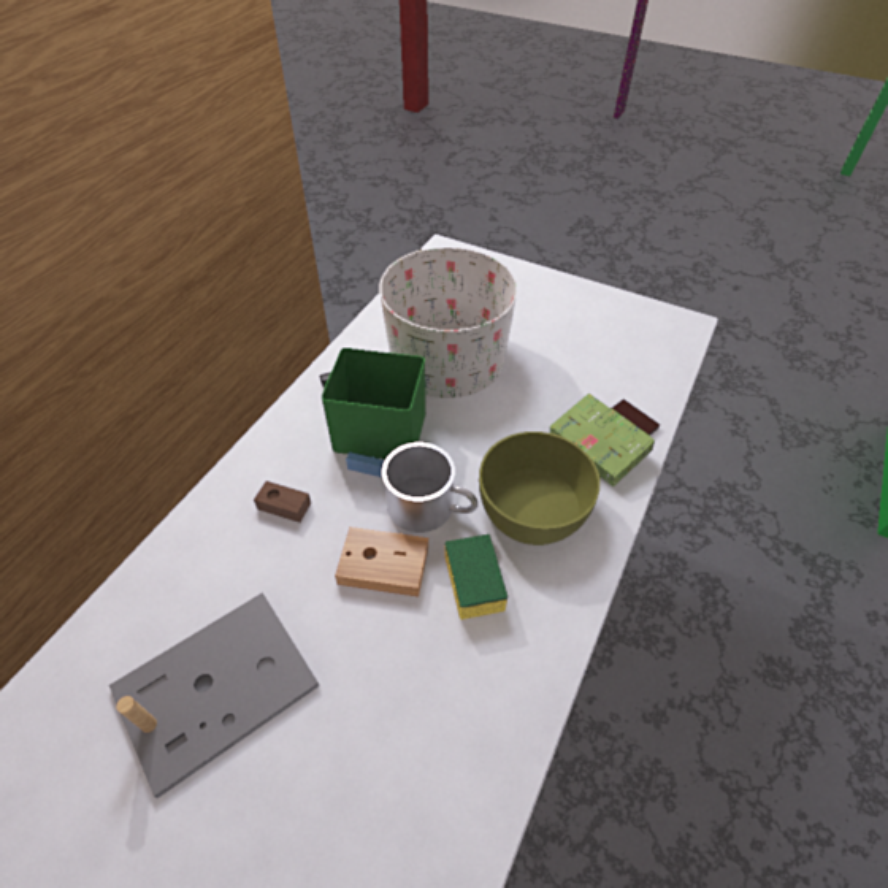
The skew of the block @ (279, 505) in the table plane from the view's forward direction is 71 degrees.
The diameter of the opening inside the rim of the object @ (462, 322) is 20.2 cm.
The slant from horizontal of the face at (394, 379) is 90 degrees.
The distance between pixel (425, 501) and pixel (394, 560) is 8.3 cm.
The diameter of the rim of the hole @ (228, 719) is 1.4 cm.
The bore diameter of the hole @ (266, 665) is 2.1 cm.
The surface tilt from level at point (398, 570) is 0 degrees.
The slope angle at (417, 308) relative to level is 85 degrees.
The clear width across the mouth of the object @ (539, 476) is 15.0 cm.
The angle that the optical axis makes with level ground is 50 degrees.
